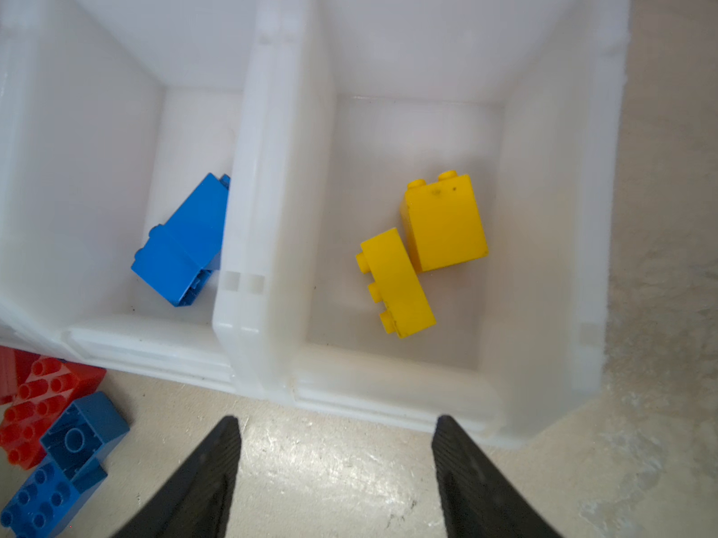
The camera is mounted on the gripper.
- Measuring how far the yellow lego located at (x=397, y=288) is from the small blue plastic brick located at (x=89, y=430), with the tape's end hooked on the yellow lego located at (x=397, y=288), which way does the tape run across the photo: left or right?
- Left
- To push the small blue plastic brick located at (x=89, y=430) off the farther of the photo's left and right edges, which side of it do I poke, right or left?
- Left
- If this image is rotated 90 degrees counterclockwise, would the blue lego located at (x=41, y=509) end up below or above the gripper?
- Below
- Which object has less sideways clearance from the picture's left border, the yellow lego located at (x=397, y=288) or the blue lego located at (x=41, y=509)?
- The blue lego
